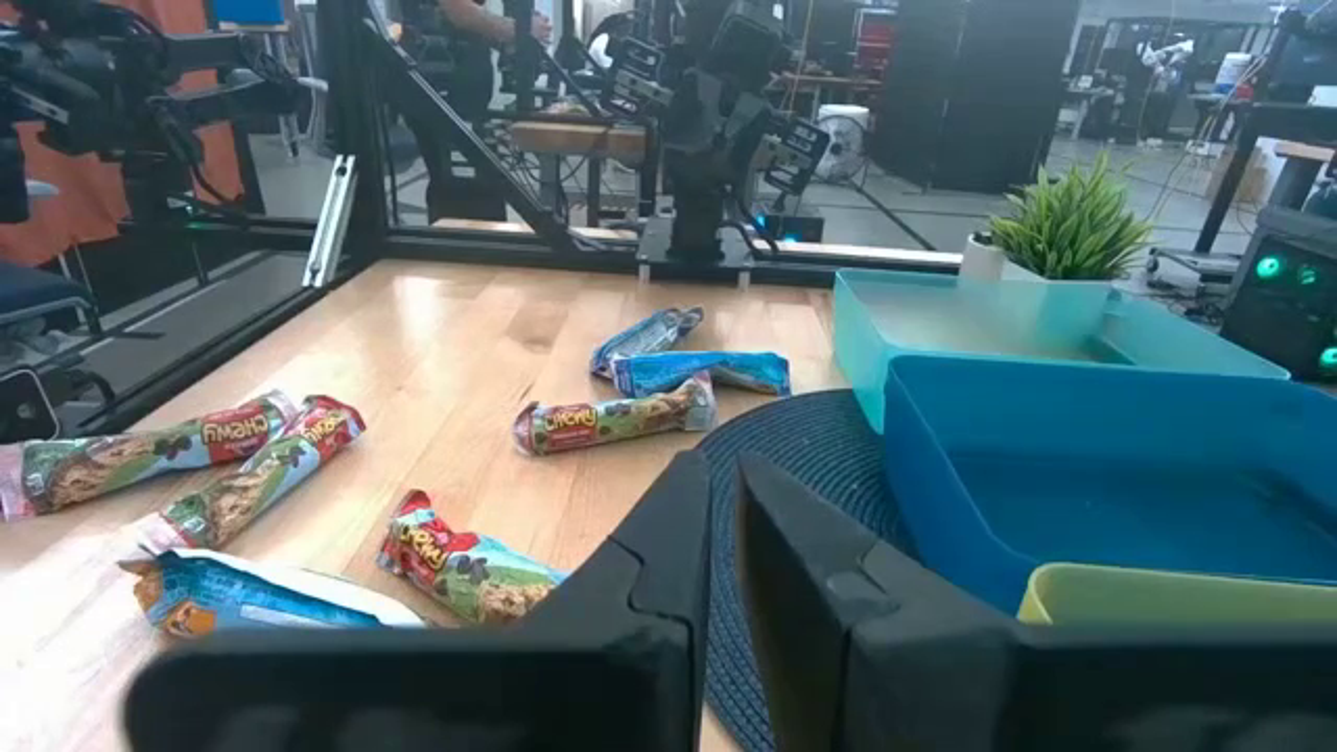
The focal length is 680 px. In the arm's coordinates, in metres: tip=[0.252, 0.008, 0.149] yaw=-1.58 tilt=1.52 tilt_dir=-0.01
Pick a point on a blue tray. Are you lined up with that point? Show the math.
Blue tray: pixel (1066, 462)
Going straight down, the gripper lands: below the picture
Gap right in the picture ≈ 0.259 m
Gap up in the picture ≈ 0.287 m
Picture right, in the arm's axes = (cos(yaw), sin(yaw)) = (cos(-1.58), sin(-1.58)) = (-0.009, -1.000)
Picture up, in the arm's axes = (-sin(yaw), cos(yaw)) = (1.000, -0.009)
Move = gap right · picture right + gap up · picture up = 0.259 · (-0.009, -1.000) + 0.287 · (1.000, -0.009) = (0.285, -0.262) m
Target = tip + move = (0.252, 0.008) + (0.285, -0.262) = (0.537, -0.254) m
Distance to move = √(0.285² + (-0.262)²) = 0.387 m
Lined up (within 0.02 m)? 0.387 ≥ 0.02, so no
